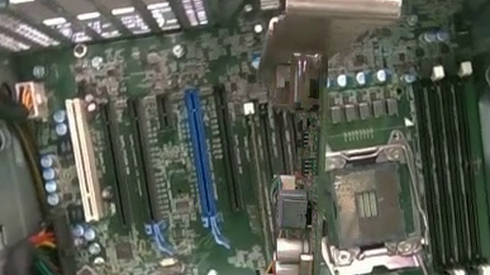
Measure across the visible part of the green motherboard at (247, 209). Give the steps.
Physical size: about 30.2 cm
Endpoints: (74, 237), (482, 173)
Size in pixels = sqrt((482 - 74)^2 + (237 - 173)^2) = 413 px
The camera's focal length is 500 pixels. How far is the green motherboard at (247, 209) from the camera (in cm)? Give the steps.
Depth = focal length * physical size / size in pixels = 500 * 30.2 / 413 = 36.6 cm
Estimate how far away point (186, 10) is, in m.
0.304
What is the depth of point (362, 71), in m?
0.359
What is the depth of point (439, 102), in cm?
36.1
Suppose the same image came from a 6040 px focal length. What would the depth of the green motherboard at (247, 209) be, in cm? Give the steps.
Depth = focal length * physical size / size in pixels = 6040 * 30.2 / 413 = 441.7 cm
